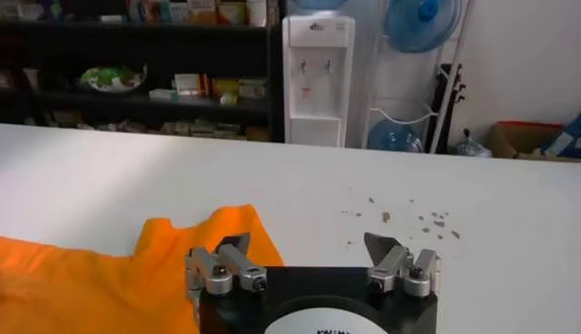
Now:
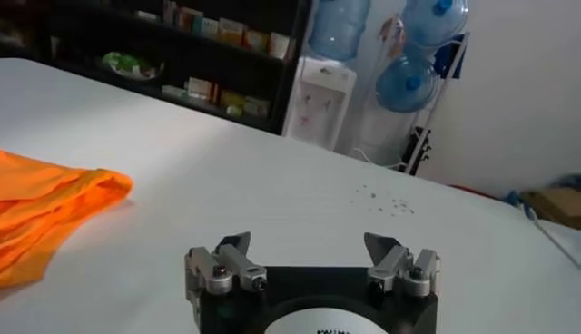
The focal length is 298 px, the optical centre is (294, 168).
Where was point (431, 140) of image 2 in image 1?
[464, 76]
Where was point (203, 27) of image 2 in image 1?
[172, 14]
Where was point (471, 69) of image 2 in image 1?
out of view
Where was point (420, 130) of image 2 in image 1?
[448, 67]
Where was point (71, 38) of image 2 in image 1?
[49, 65]
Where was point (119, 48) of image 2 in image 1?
[97, 62]
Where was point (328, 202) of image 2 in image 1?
[309, 258]
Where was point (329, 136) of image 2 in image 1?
[338, 102]
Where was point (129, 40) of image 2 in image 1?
[104, 51]
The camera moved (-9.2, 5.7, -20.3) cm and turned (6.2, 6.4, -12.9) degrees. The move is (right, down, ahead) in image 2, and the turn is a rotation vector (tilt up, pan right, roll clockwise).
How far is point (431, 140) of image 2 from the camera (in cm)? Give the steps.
Match in image 1: (464, 76)
Lens distortion: small
Without the rotation = (464, 76) rotated by (-6.2, -6.4, 12.9) degrees = (431, 147)
Disparity in y = 147 - 140 = 7 px, too small to triangulate
Estimated depth ≈ 190.9 cm
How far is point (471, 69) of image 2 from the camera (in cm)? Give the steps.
Match in image 1: out of view, so can't triangulate
Estimated depth ≈ 170.3 cm
